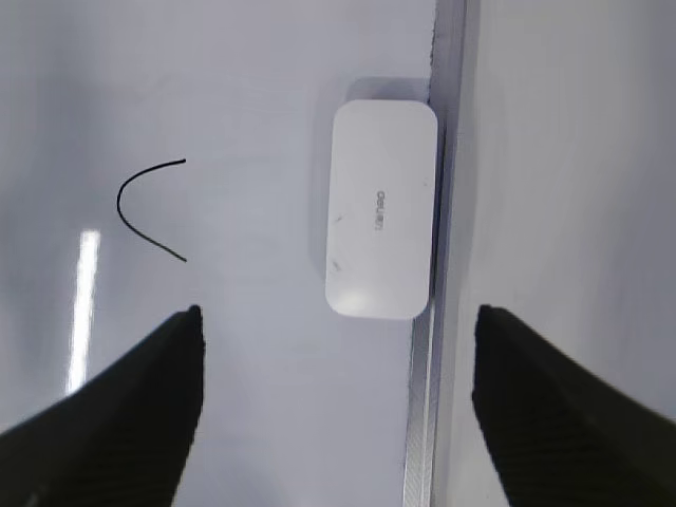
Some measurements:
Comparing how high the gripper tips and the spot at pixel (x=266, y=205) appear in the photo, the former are lower.
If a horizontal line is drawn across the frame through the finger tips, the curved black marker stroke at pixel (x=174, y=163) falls above it.
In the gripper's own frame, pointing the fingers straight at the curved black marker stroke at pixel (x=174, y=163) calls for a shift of 10.3 cm to the left and 2.7 cm down.
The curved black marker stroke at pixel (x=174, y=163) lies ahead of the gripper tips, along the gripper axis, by 23.9 cm.
